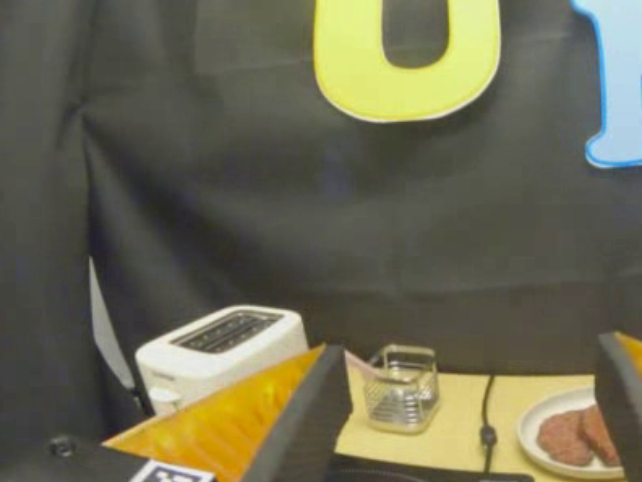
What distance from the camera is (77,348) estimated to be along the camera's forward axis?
0.973m

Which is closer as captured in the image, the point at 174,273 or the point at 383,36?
the point at 383,36

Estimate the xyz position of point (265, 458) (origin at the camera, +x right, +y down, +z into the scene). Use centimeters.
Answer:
(-1.5, 5.4, 10.5)

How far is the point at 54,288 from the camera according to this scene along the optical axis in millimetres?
943

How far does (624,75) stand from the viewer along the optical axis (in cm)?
61.0

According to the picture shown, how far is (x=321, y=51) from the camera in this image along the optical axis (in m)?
0.789

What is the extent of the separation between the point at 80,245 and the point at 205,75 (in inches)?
18.65

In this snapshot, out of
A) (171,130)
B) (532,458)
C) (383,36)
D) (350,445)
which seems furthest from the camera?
(171,130)

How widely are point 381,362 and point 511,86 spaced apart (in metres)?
0.496

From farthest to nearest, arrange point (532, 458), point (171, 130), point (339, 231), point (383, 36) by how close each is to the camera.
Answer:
point (171, 130)
point (339, 231)
point (383, 36)
point (532, 458)

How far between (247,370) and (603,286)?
51.2 cm

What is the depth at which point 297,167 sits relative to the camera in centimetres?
84.4

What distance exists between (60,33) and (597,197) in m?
1.083

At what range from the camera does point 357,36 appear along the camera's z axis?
2.498 ft

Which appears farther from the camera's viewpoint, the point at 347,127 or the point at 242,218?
the point at 242,218

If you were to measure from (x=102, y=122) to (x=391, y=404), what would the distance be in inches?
31.85

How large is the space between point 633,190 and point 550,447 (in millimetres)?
423

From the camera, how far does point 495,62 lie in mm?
681

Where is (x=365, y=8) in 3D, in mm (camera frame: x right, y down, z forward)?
(58, -416, 748)

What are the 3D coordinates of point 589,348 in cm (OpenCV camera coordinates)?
(39.2, 20.7, 70.9)

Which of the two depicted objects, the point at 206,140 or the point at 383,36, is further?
the point at 206,140

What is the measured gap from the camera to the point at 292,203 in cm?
86.1

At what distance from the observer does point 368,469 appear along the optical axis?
499 mm
